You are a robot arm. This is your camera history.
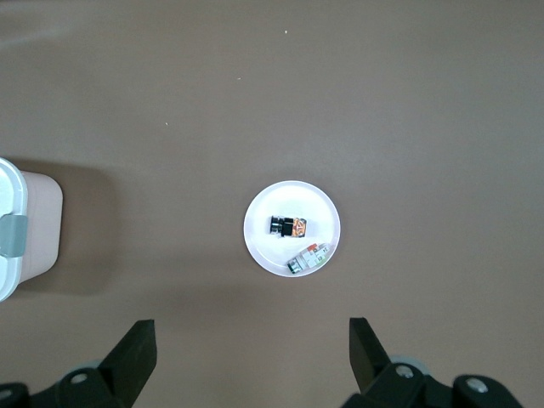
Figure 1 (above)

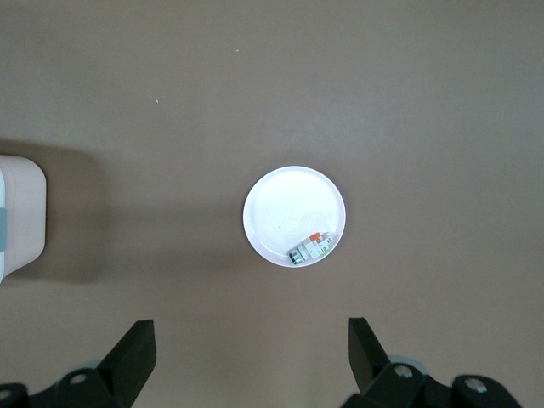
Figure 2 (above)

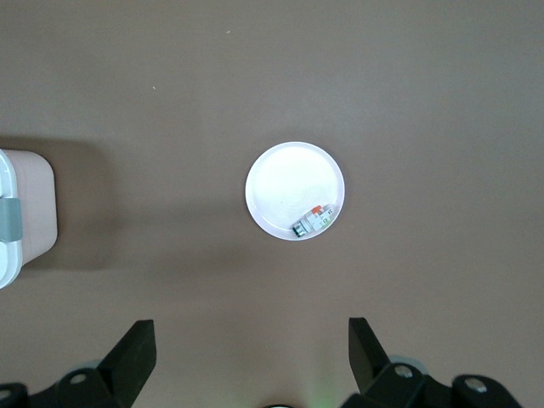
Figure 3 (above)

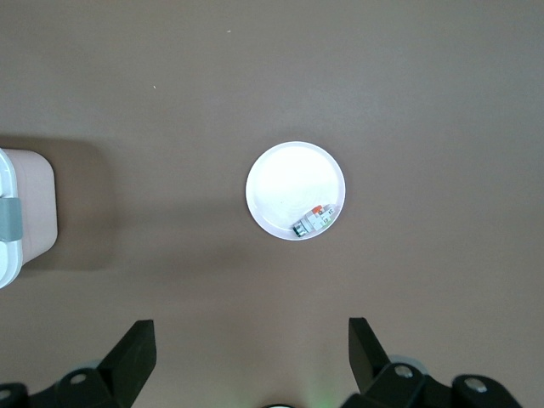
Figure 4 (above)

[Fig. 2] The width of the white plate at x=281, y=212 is 0.185 m.
